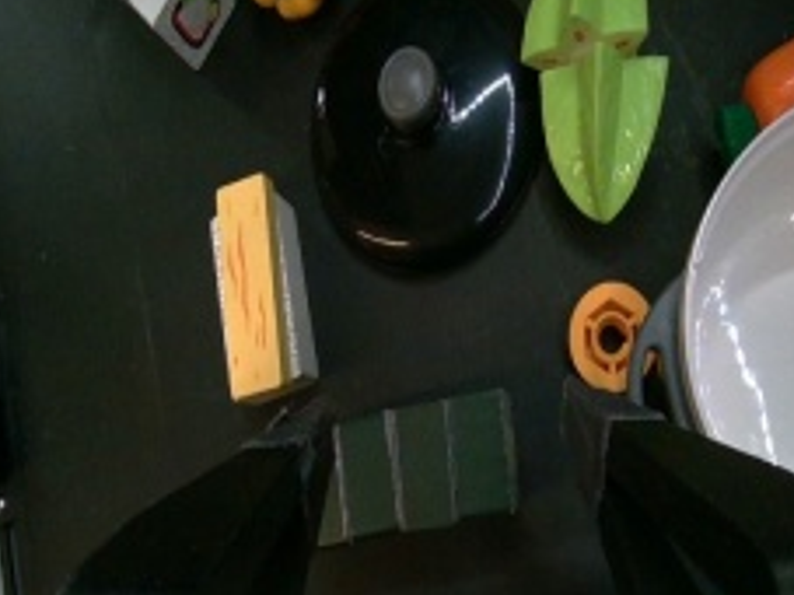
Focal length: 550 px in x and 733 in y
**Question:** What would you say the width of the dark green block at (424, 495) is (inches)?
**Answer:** 0.8

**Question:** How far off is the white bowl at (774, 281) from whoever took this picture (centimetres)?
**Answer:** 22.4

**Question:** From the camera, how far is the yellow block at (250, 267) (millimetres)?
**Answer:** 255

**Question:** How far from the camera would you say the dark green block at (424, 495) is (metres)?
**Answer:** 0.217

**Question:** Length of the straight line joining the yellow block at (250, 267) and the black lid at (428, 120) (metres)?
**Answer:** 0.096

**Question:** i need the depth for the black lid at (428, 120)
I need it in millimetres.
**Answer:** 248

